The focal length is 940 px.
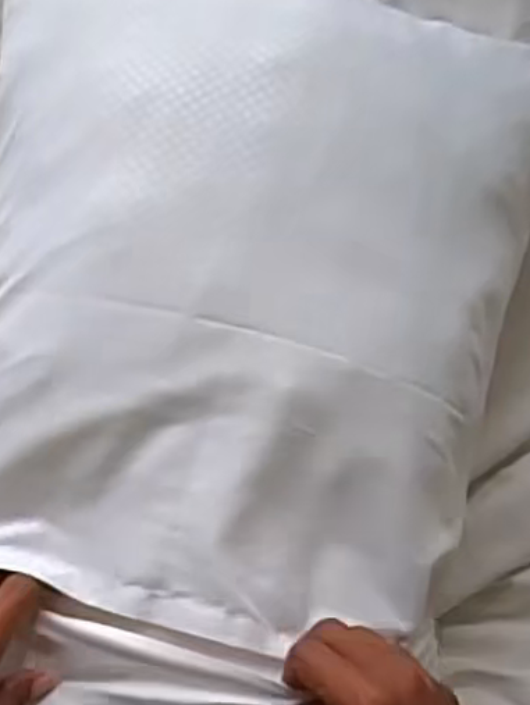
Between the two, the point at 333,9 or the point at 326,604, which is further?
the point at 333,9

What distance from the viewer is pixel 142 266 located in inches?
20.51

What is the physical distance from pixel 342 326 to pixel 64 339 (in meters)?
0.151

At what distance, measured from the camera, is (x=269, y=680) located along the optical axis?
1.477 ft

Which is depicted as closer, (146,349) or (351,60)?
(146,349)

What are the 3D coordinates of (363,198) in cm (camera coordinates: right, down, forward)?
(5.3, -8.3, 54.8)

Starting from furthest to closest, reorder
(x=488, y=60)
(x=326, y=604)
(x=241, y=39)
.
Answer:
(x=488, y=60)
(x=241, y=39)
(x=326, y=604)

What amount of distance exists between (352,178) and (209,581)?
237 millimetres

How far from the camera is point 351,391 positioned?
513 mm

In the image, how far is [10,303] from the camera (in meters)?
0.527

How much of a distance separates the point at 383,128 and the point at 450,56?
0.283ft

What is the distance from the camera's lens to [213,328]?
1.687 feet

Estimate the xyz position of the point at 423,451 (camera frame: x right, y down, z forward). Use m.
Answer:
(0.087, 0.055, 0.527)

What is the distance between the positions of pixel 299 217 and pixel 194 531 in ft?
0.592

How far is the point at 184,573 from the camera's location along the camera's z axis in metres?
0.489

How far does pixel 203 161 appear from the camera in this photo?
0.540 metres

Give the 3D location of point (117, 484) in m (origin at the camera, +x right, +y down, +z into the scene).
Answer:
(-0.081, 0.072, 0.509)

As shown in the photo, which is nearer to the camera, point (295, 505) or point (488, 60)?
point (295, 505)

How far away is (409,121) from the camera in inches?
22.89

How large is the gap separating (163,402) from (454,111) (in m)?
0.250

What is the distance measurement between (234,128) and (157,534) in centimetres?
22.9

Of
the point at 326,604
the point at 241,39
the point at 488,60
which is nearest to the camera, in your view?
the point at 326,604

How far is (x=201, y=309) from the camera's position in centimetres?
51.6
